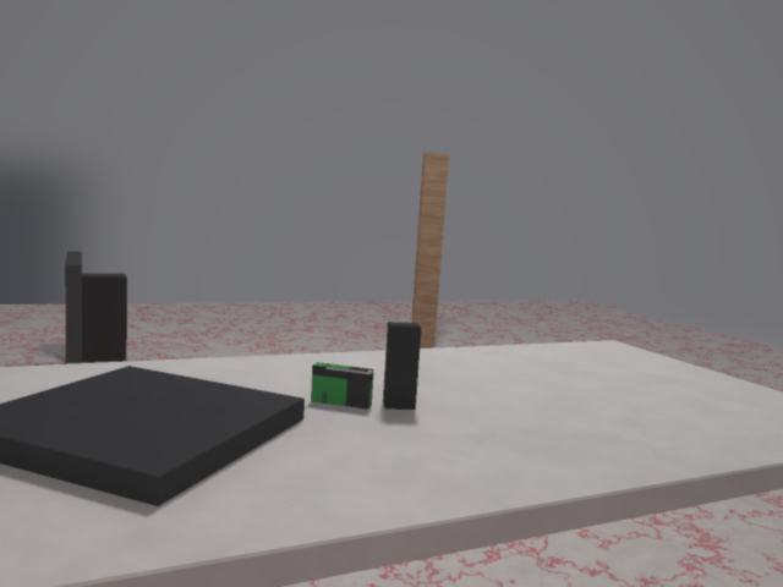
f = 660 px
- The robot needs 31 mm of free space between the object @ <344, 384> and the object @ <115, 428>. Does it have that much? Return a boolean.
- True
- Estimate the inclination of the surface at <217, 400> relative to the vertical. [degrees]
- About 90 deg.
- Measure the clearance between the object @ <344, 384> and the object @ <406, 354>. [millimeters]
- About 14 mm.
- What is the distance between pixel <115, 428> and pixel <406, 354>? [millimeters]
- About 327 mm.
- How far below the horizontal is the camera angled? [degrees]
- About 8 deg.
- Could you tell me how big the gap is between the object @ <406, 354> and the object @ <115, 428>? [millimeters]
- About 104 mm.
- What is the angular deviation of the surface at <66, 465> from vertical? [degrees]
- About 0 deg.
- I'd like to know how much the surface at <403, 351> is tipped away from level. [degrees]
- About 90 deg.
